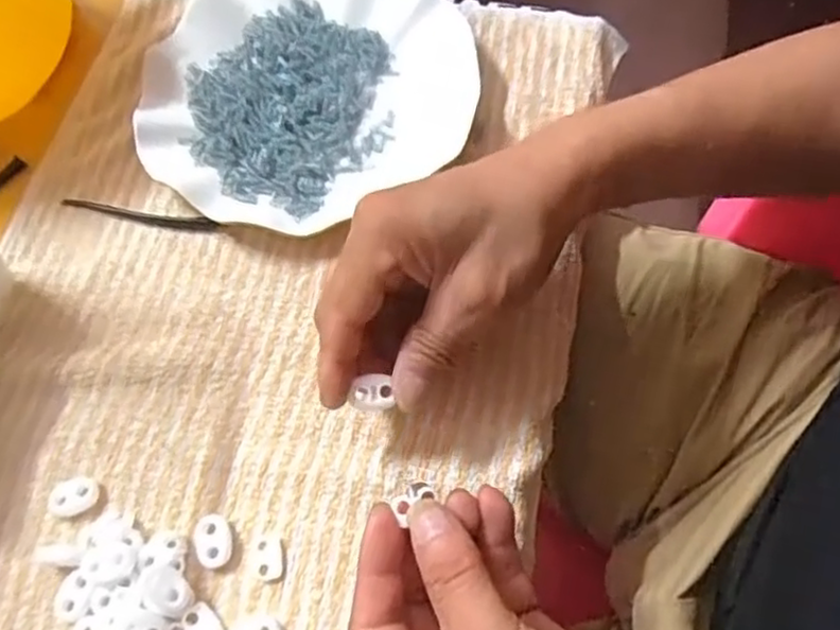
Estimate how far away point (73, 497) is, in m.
0.337
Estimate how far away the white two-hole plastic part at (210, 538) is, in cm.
32.6
